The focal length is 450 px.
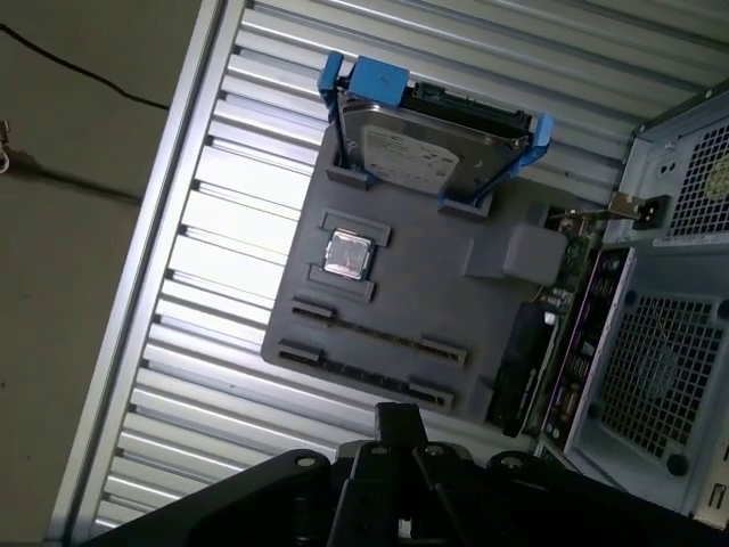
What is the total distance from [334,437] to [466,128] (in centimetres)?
27.2

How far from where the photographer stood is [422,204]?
1.208 ft

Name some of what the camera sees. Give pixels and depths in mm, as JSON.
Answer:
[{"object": "blue bracket", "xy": [378, 82], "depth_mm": 218}, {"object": "flat grey plastic tray", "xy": [422, 285], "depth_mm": 369}, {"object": "ram", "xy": [376, 332], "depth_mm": 368}, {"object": "metal bracket", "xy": [623, 206], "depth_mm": 250}, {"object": "small square silver chip", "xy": [347, 254], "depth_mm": 358}]

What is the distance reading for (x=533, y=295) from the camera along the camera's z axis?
1.206 feet

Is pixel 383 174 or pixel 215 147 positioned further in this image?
pixel 215 147

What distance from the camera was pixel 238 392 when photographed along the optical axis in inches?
14.98

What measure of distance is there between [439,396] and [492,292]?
9.5 centimetres

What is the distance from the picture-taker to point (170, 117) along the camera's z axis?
0.37 metres

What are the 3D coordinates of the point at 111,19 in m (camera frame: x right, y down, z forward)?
(-0.660, -0.672, 1.155)

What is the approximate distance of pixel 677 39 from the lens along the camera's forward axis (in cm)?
37.2

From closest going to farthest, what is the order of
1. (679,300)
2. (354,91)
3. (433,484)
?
(433,484) → (354,91) → (679,300)

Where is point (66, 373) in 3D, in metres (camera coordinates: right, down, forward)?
(-0.785, 0.248, 1.171)

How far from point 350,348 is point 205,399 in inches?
5.20

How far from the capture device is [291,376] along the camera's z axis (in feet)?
1.25

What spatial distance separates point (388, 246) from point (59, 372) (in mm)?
1182

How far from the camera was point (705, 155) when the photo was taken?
295 mm

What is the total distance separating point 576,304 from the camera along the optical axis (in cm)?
37.3
